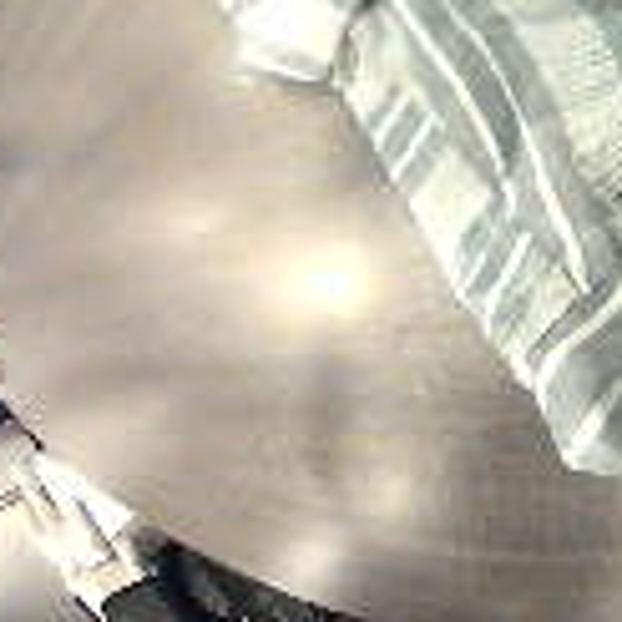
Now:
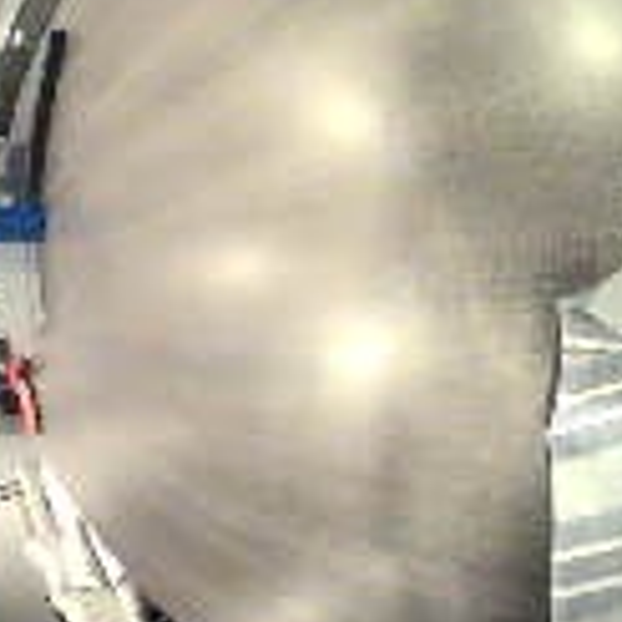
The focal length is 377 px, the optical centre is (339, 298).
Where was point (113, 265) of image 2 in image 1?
[18, 143]
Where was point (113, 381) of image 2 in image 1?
[28, 252]
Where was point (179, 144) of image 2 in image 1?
[54, 13]
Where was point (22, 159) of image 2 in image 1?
out of view
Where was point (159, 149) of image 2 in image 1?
[42, 27]
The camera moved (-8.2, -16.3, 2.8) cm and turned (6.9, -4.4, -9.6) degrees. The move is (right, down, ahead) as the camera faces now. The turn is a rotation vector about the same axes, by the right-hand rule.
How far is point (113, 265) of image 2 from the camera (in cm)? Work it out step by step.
Same point in image 1: (18, 143)
Lens distortion: too large to triangulate
Depth ≈ 36.0 cm
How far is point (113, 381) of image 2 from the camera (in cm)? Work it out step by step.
Same point in image 1: (28, 252)
Lens distortion: too large to triangulate
Depth ≈ 38.3 cm
